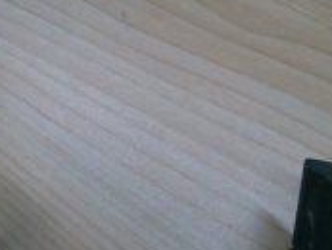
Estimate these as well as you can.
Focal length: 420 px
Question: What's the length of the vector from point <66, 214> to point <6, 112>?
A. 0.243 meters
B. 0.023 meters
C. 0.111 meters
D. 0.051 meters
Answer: D

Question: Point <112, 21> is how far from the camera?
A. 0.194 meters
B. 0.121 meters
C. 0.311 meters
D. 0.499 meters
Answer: A

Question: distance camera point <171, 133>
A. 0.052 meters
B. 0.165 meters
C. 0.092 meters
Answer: B

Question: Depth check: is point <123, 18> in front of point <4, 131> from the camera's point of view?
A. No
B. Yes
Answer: A

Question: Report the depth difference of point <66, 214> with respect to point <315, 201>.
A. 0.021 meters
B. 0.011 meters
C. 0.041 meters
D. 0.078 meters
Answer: C

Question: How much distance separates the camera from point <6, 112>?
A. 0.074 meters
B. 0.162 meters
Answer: B

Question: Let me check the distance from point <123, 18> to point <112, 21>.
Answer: 0.006 meters

